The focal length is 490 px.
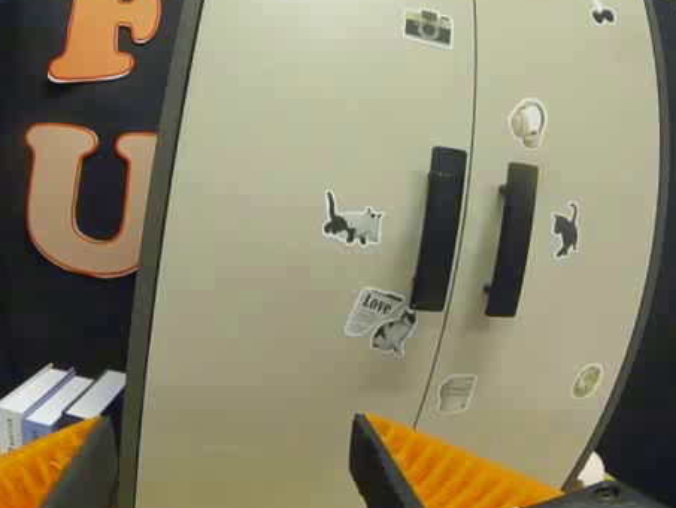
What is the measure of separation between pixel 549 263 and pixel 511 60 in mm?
228

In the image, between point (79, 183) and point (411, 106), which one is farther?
point (79, 183)

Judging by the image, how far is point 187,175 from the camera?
367 millimetres

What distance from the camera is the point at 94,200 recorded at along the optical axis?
2.685 ft

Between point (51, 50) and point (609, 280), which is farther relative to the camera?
point (51, 50)

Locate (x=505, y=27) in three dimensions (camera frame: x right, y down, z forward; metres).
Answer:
(0.182, -0.245, 0.412)

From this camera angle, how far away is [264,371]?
0.41 metres

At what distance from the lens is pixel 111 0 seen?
0.76 meters

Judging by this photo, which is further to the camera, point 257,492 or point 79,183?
point 79,183

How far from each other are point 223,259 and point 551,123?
35.0 centimetres

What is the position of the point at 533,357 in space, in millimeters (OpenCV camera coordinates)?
(209, 127, 465)

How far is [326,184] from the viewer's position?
1.287ft

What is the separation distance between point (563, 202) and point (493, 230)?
9.2cm

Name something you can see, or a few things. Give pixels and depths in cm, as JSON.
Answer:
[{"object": "closed shoe cabinet", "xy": [329, 242], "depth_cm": 40.0}]

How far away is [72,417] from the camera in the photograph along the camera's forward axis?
412 mm

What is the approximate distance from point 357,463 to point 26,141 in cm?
94.4

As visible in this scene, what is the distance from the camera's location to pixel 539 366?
46.9 centimetres

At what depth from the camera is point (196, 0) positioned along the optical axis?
1.136 feet
